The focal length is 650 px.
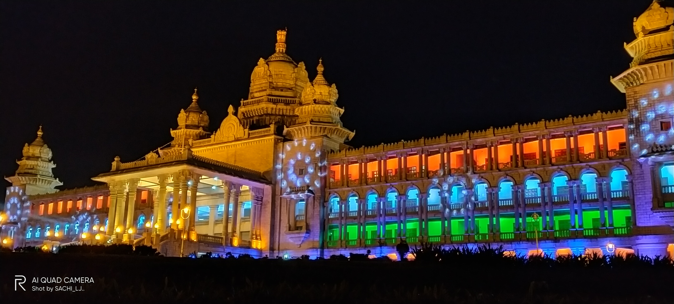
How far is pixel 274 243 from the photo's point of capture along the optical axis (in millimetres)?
64000

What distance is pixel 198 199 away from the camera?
70875 mm

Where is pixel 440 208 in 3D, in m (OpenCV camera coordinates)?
(9.19, 4.97, 57.09)

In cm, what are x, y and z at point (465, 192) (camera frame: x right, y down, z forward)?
(1113, 349, 5588)

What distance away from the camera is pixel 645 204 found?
45906 mm

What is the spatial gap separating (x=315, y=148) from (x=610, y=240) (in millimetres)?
28828

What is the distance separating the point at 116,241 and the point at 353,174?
23.4 m

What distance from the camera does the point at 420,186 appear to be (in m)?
58.5

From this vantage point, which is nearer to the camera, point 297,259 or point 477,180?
point 297,259

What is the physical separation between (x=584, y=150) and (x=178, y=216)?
117 ft

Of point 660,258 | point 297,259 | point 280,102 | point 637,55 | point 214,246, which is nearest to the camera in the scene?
point 297,259

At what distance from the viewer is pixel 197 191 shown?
2719 inches

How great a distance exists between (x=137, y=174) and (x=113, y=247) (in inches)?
890

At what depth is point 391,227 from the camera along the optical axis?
61531 millimetres

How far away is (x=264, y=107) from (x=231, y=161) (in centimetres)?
772

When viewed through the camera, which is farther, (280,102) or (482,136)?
(280,102)

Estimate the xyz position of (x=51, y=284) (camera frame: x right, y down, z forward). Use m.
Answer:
(-8.39, 3.87, 18.95)

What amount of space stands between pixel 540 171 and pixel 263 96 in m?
34.0

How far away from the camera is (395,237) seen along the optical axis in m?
58.7

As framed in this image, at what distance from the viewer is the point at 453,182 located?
56781 millimetres

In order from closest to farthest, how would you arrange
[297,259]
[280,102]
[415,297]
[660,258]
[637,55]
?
[415,297]
[297,259]
[660,258]
[637,55]
[280,102]

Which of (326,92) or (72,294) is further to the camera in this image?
(326,92)

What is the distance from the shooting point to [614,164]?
1922 inches
